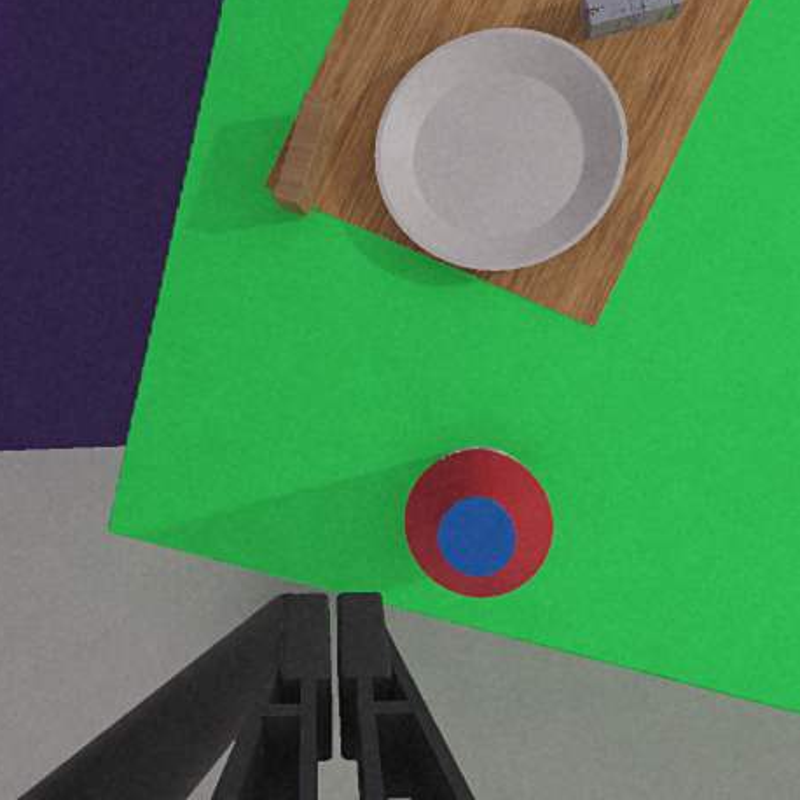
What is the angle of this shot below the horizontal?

84 degrees.

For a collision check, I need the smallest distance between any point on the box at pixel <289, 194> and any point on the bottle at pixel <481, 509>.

6.7 inches.

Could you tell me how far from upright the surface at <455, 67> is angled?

58 degrees.

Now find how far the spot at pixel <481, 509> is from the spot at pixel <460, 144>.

10.2 inches.

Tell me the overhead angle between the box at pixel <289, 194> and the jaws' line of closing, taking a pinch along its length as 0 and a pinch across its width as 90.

71 degrees.

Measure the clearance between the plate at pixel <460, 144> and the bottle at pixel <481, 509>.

4.0 inches.

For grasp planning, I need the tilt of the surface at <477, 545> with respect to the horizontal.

0 degrees.

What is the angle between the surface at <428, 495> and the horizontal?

58 degrees.

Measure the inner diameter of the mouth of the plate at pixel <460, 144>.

5.4 inches.

